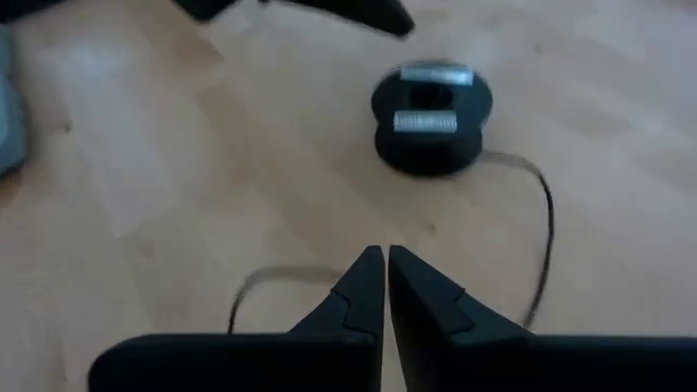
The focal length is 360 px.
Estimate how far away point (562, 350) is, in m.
0.034
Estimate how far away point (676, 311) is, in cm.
15.4
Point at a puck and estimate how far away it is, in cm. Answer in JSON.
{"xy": [430, 113], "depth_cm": 19.6}
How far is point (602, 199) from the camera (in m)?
0.188
